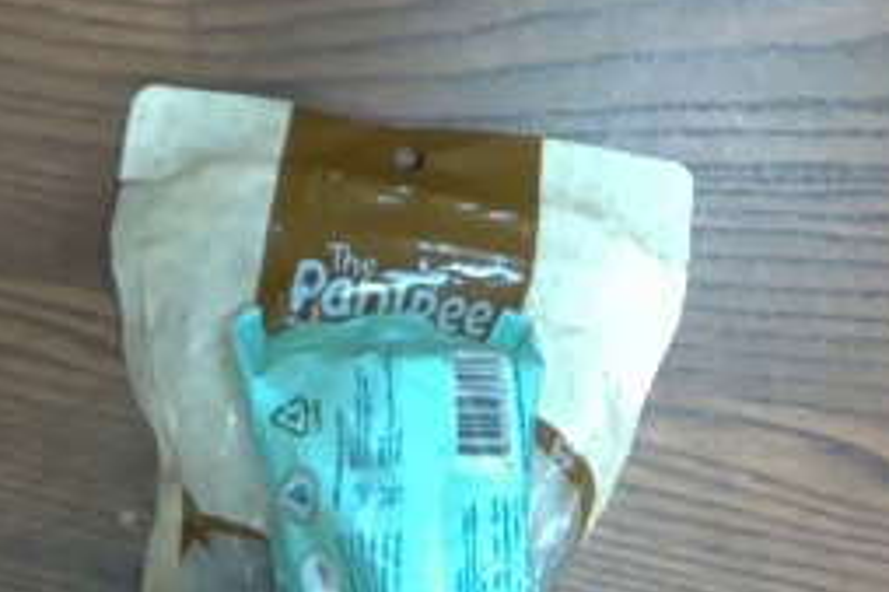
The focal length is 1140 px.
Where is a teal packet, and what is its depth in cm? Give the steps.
Pixel: (390, 401)
Edge pixels: (272, 554), (531, 548)
Size in pixels = √((531 - 272)² + (554 - 548)²) = 259 px
Physical size ≈ 6.1 cm
Depth = focal length × physical size / size in pixels = 1140 × 6.1 / 259 = 26.8 cm
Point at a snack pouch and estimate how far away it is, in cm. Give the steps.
Pixel: (414, 246)
Edge pixels: (157, 442), (614, 483)
Size in pixels = √((614 - 157)² + (483 - 442)²) = 459 px
Physical size ≈ 12.1 cm
Depth = focal length × physical size / size in pixels = 1140 × 12.1 / 459 = 30.1 cm
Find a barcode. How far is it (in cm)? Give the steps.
Pixel: (484, 369)
Edge pixels: (483, 352), (483, 457)
Size in pixels = 457 - 352 = 105 px
Physical size ≈ 2.5 cm
Depth = focal length × physical size / size in pixels = 1140 × 2.5 / 105 = 27.1 cm
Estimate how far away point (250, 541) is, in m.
0.279
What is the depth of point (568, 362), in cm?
29.8
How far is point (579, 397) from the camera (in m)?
0.300
